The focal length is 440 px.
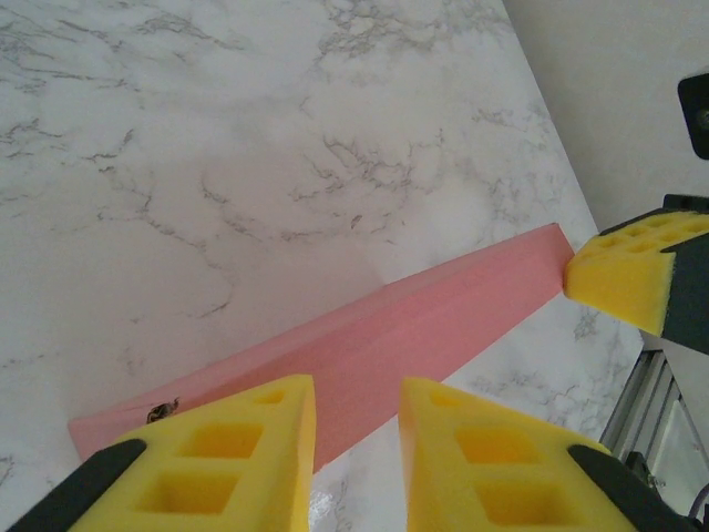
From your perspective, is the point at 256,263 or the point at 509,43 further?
the point at 509,43

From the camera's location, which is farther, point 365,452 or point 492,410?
point 365,452

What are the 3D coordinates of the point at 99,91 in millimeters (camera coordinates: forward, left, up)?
(216, 128, 87)

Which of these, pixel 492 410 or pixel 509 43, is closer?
pixel 492 410

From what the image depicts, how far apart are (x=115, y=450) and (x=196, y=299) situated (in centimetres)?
16.7

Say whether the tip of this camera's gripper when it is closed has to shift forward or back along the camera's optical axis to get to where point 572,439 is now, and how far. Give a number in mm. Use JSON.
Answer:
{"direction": "back", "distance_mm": 30}

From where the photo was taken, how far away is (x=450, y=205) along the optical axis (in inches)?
15.08

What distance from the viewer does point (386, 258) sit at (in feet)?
1.038

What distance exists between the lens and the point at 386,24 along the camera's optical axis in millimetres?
389

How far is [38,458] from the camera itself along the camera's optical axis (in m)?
0.168

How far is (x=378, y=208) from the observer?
0.324 meters

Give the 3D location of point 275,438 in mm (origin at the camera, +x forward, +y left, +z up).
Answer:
(66, 12, -26)

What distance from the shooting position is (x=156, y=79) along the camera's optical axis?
0.778 ft

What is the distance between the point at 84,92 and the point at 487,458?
0.239 meters

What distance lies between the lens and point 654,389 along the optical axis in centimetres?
58.9

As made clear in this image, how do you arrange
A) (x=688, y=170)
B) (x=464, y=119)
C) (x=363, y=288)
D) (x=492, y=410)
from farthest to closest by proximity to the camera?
(x=688, y=170) → (x=464, y=119) → (x=363, y=288) → (x=492, y=410)

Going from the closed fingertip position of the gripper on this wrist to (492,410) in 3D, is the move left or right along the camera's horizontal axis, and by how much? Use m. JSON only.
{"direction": "right", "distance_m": 0.023}

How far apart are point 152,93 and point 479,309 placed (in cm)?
20.4

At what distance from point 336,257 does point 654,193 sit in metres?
0.519

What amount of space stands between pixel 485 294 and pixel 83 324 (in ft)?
0.558

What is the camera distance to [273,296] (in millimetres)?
250

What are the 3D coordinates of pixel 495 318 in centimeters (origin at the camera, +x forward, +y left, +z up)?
(16.4, -5.4, -2.1)

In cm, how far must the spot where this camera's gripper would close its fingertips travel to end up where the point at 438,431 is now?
3.0

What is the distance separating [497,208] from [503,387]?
0.570 feet

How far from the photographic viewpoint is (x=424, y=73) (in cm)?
41.0

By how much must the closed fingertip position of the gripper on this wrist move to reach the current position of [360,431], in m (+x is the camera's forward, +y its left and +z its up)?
(0.022, -0.001, -0.016)

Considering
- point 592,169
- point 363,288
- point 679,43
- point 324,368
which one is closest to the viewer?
point 324,368
